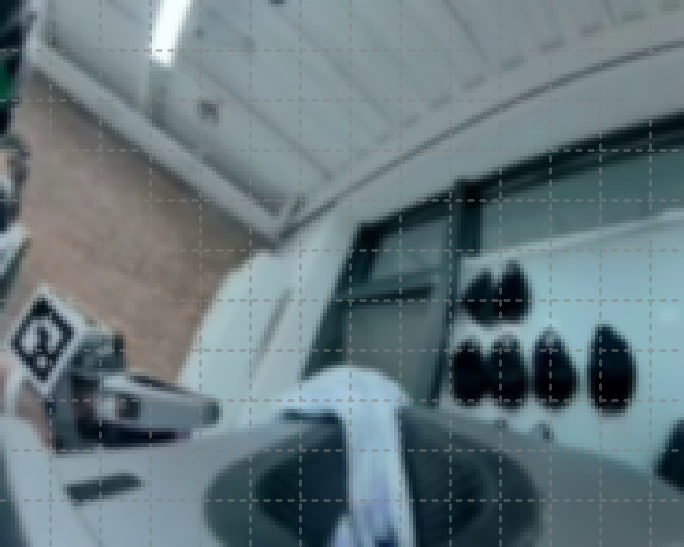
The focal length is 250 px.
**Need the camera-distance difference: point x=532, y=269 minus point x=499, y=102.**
-0.15 m

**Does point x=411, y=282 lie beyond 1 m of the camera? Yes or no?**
yes

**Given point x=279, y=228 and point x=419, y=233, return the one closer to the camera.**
point x=419, y=233

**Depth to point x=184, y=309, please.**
2.24 m

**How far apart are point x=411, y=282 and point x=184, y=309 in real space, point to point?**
2.08 m

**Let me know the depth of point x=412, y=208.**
1.79 m

